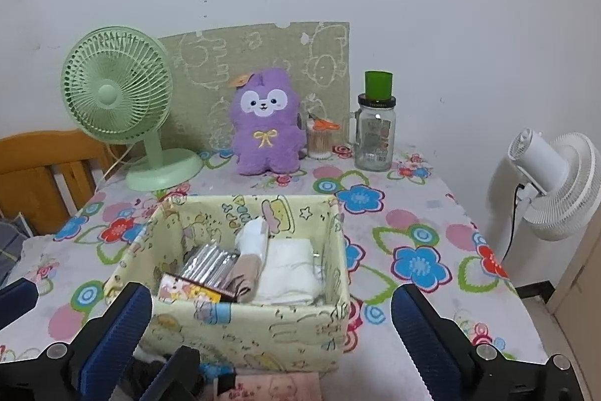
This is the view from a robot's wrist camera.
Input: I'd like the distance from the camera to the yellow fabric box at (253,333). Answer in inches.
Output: Approximately 8.3in.
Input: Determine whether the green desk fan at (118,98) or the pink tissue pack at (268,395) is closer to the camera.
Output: The pink tissue pack, it seems.
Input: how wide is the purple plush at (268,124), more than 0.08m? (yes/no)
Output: yes
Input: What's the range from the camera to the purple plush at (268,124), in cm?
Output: Roughly 55.7cm from the viewpoint.
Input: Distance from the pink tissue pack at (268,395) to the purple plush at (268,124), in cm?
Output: Somewhere around 45.4cm.
